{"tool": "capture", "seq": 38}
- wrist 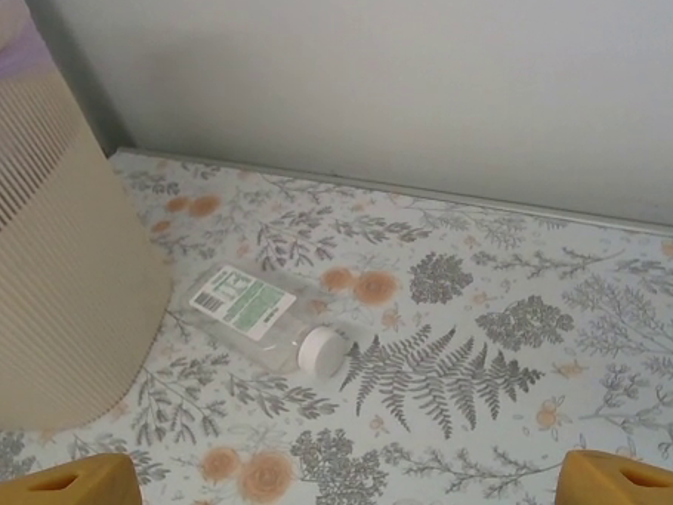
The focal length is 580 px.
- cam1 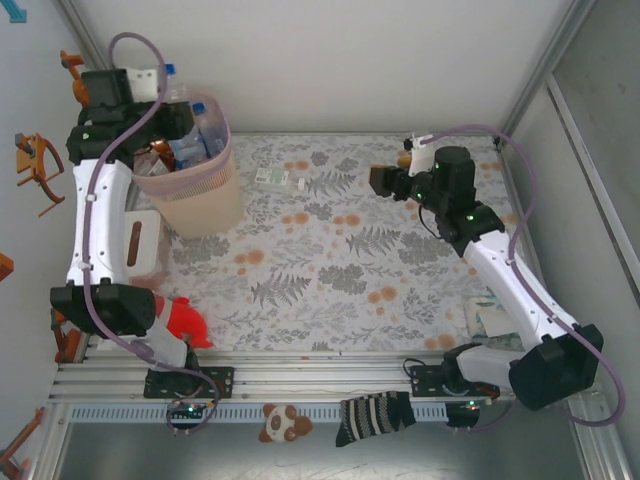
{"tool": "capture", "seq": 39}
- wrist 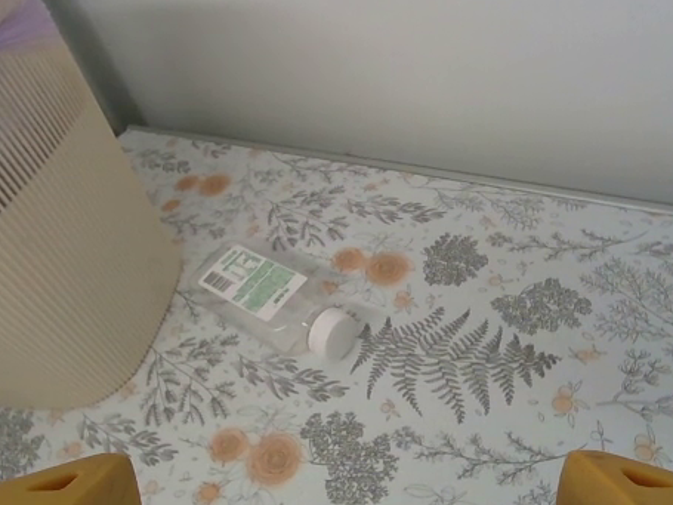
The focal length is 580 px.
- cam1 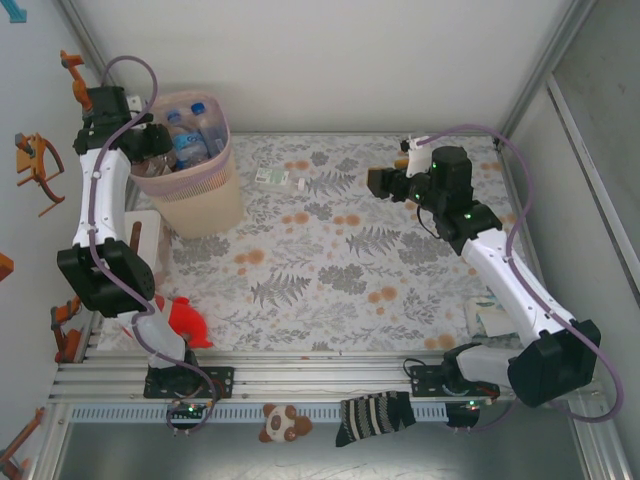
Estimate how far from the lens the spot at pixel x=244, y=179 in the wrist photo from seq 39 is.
Maybe 68 cm.

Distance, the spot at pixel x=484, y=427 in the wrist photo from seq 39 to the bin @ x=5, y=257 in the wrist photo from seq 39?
My estimate is 35 cm.

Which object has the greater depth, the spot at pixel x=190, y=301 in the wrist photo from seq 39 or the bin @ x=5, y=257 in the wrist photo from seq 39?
The spot at pixel x=190, y=301 in the wrist photo from seq 39 is the more distant one.

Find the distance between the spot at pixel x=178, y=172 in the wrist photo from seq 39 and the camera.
Estimated at 73 cm.

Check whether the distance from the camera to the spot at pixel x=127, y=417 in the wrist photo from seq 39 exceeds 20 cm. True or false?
True

